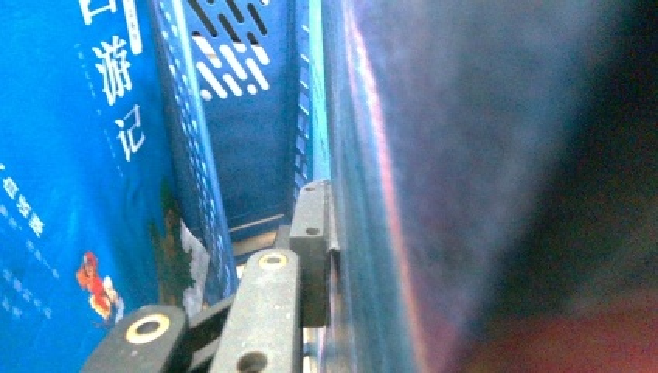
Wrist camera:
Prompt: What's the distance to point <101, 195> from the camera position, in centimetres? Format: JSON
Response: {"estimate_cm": 13.5}

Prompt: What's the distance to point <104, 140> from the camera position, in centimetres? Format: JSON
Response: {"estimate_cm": 14.3}

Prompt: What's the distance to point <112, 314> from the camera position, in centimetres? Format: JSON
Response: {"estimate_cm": 11.9}

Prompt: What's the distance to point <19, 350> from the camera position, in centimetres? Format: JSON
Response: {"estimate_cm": 7.2}

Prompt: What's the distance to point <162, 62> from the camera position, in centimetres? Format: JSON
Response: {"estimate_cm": 18.9}

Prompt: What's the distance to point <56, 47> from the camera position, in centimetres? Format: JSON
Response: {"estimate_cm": 10.9}

